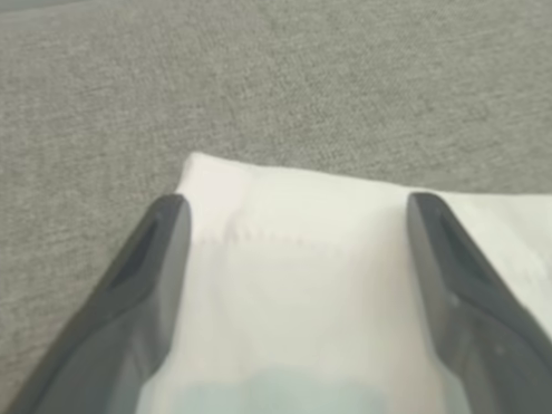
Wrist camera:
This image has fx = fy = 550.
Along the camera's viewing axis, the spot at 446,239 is 9.1 cm out.
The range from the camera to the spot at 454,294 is 8.1 cm.
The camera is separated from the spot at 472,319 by 7.7 cm.
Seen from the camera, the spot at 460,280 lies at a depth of 8.3 cm.
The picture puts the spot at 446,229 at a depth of 9.3 cm.
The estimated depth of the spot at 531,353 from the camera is 7.0 cm.
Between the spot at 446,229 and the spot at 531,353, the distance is 2.7 cm.
